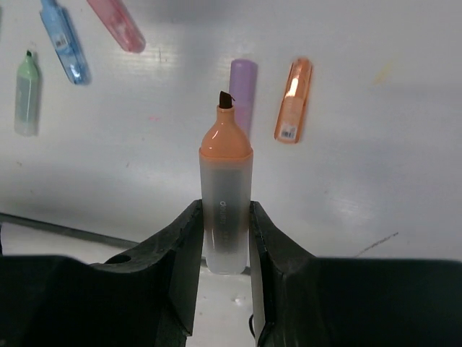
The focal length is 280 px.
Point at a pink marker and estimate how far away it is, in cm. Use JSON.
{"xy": [112, 14], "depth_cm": 29.6}
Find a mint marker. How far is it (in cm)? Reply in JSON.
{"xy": [26, 119], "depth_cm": 35.5}
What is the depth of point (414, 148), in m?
0.290
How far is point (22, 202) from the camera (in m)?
0.404
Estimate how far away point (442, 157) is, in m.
0.287
